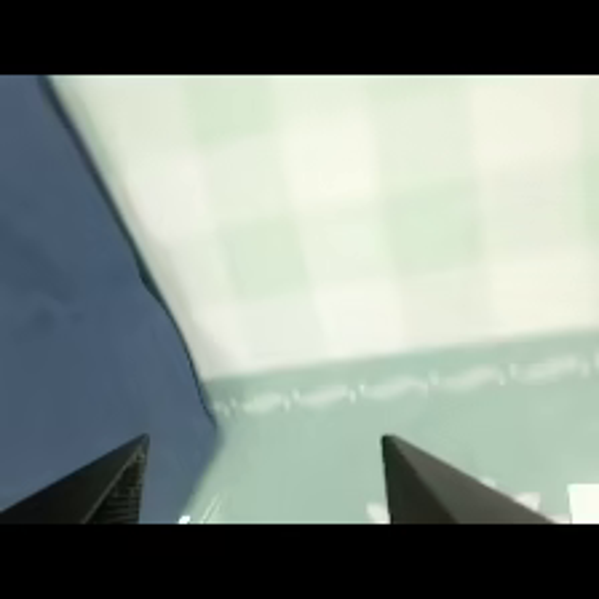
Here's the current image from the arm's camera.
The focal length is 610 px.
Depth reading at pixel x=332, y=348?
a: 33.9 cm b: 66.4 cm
a
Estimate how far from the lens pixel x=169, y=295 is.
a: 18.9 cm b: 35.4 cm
b
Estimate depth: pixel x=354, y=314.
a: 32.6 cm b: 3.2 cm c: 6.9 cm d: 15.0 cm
a
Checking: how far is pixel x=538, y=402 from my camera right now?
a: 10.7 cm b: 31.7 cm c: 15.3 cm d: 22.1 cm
b
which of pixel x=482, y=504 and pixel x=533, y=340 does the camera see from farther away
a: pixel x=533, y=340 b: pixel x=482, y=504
a
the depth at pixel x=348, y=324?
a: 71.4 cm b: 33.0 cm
b
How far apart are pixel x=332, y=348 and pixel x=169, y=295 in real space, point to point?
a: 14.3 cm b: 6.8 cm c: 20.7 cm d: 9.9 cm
d
